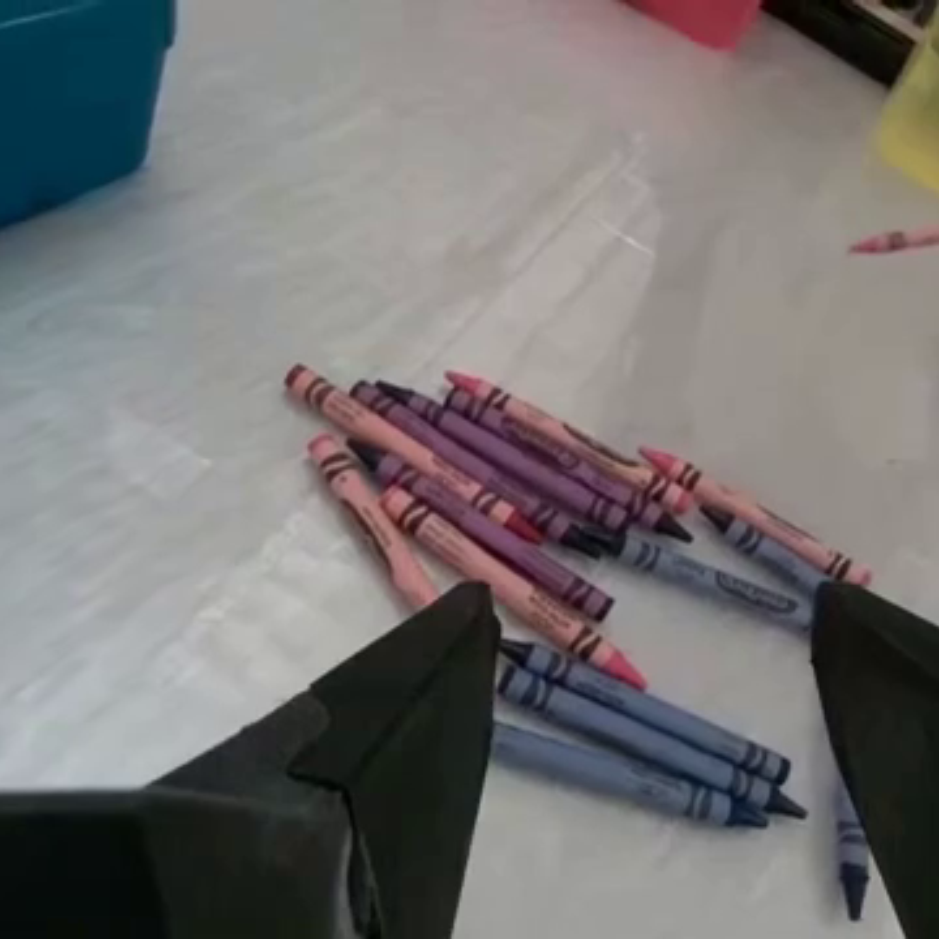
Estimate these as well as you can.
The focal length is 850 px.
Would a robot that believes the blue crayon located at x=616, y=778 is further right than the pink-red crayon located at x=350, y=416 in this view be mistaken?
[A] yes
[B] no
[B] no
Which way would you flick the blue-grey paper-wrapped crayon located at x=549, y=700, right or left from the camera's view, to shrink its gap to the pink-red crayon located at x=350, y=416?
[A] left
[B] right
[A] left
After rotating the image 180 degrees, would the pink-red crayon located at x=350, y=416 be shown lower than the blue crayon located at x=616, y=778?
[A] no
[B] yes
[B] yes
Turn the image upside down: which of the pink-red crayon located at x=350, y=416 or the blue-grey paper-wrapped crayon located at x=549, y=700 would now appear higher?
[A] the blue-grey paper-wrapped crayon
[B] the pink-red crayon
[A] the blue-grey paper-wrapped crayon
